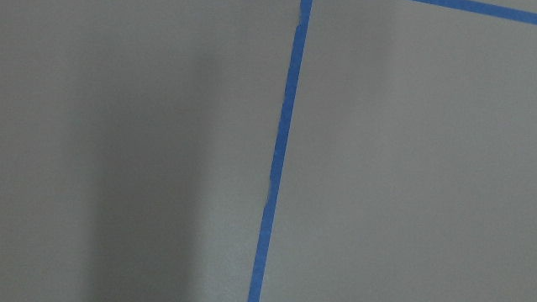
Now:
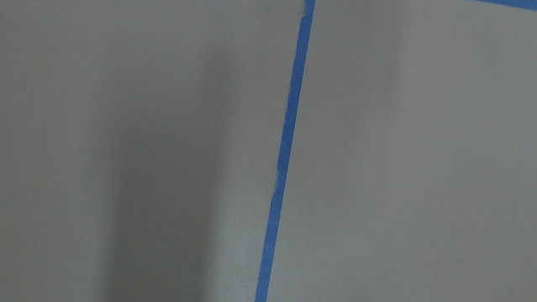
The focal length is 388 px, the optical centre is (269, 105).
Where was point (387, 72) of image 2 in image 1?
[382, 83]
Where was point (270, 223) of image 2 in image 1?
[262, 233]
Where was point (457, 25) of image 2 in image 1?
[451, 36]
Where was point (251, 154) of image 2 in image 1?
[244, 164]
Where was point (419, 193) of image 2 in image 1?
[410, 203]
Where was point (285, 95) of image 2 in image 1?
[278, 104]
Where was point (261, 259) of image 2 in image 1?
[253, 269]
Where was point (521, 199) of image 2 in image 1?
[509, 210]
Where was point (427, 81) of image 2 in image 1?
[420, 92]
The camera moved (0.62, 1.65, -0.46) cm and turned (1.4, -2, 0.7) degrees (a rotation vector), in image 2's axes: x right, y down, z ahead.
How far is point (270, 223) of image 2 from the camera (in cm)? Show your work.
Same point in image 1: (262, 233)
Lens distortion: small
Corrected for the turn = (262, 233) rotated by (-1.4, 2, -0.7) degrees = (277, 244)
Disparity in y = 244 - 223 = 21 px
Pixels from centre = 244 - 105 = 139 px
Depth = (focal length · move down - pixels from centre · move ahead) / disparity = (388 · 1.65 - 139 · (-0.46)) / 21 = (640.2 - (-63.94)) / 21 = 704.14 / 21 = 33.5 cm
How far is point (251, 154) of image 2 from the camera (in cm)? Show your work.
Same point in image 1: (244, 164)
Lens distortion: small
Corrected for the turn = (244, 164) rotated by (-1.4, 2, -0.7) degrees = (258, 174)
Disparity in y = 174 - 154 = 20 px
Pixels from centre = 174 - 105 = 69 px
Depth = (focal length · move down - pixels from centre · move ahead) / disparity = (388 · 1.65 - 69 · (-0.46)) / 20 = (640.2 - (-31.74)) / 20 = 671.94 / 20 = 33.6 cm
